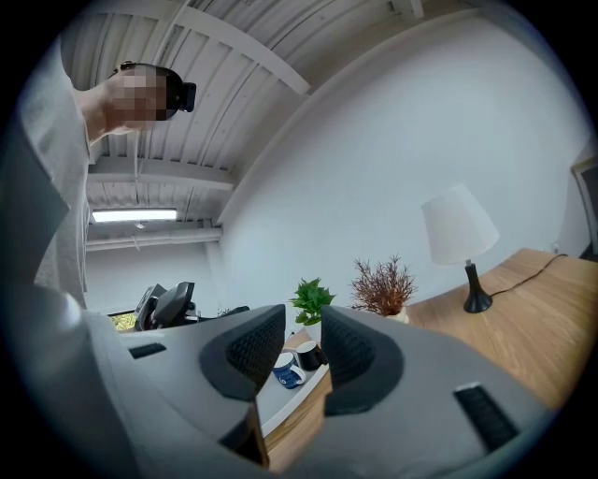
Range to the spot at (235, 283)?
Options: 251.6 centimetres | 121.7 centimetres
251.6 centimetres
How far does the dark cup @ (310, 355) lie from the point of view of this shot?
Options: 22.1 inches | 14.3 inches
14.3 inches
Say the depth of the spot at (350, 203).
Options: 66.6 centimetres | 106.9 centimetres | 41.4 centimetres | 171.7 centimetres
106.9 centimetres
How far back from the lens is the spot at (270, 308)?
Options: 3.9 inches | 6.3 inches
3.9 inches
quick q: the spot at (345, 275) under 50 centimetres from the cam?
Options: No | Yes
No
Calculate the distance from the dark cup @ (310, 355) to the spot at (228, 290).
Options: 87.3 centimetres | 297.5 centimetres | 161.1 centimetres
297.5 centimetres
